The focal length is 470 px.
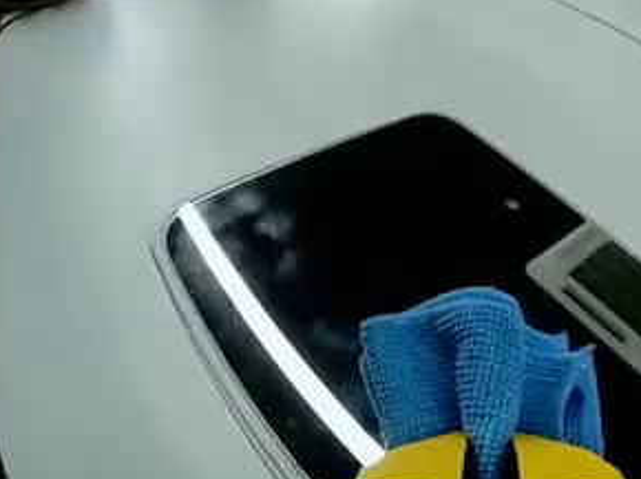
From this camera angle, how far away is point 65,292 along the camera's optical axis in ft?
0.555

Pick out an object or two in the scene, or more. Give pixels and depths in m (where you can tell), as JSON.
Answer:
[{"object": "dark mirror", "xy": [394, 224]}, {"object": "bunched blue cleaning cloth", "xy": [471, 367], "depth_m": 0.109}]

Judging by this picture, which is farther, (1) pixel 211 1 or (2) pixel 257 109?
(1) pixel 211 1

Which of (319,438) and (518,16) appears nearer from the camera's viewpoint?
(319,438)

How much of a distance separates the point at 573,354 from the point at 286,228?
0.377 ft

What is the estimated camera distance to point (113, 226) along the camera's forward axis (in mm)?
192

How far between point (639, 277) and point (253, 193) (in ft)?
0.549

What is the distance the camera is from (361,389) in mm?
136

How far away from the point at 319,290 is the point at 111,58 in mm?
265

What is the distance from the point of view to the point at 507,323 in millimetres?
112

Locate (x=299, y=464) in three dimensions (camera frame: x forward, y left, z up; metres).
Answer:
(0.121, 0.009, -0.063)

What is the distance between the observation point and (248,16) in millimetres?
349

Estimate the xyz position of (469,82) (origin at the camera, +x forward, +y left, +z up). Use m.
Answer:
(0.272, -0.090, 0.100)

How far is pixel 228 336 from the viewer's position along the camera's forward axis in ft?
0.498

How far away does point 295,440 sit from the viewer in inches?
4.97

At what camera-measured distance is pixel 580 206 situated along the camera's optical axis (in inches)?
7.56

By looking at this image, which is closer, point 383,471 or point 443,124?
point 383,471
